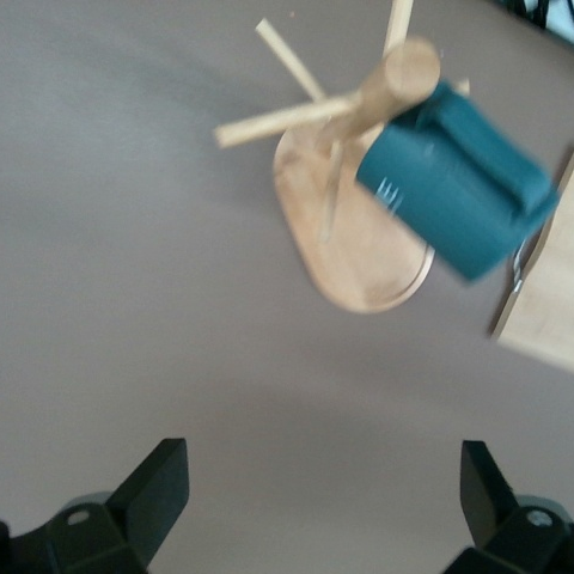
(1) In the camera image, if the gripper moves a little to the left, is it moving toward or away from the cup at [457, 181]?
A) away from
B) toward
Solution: A) away from
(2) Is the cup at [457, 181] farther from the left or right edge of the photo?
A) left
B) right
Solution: A) left
